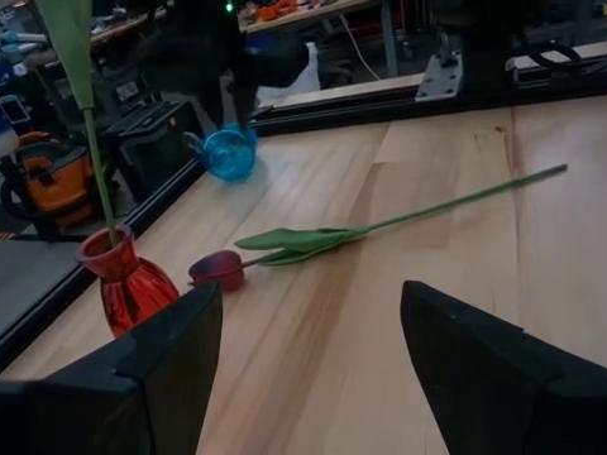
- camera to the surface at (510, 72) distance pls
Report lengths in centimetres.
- 49.3 cm
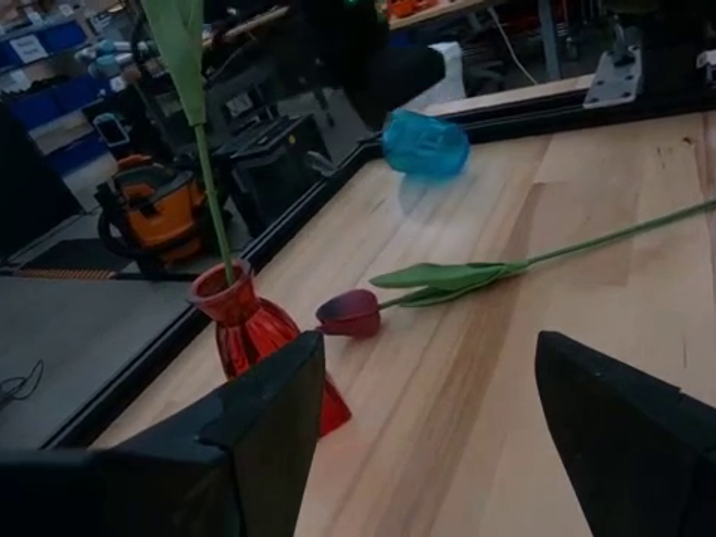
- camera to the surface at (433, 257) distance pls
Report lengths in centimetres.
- 40.1 cm
